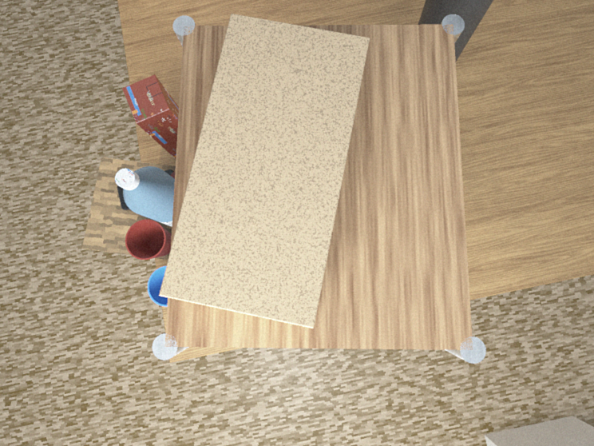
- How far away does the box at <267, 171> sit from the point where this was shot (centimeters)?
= 25.8
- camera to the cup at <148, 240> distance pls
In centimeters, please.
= 81.4
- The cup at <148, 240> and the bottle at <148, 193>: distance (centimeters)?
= 28.7
